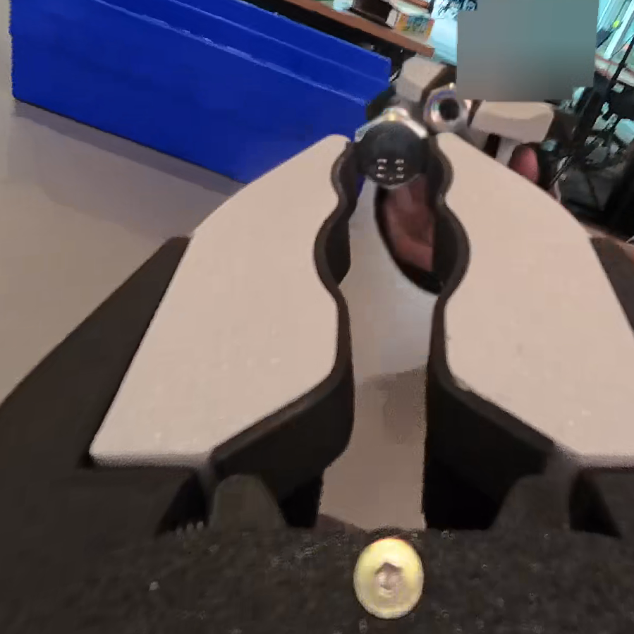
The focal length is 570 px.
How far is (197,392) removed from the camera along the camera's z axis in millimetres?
76

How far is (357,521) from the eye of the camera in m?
0.262

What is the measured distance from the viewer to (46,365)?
0.082 meters

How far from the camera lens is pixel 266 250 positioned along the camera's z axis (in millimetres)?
93

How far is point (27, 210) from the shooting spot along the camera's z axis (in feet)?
1.164

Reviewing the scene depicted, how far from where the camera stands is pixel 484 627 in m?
0.052

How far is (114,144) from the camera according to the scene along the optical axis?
449 millimetres
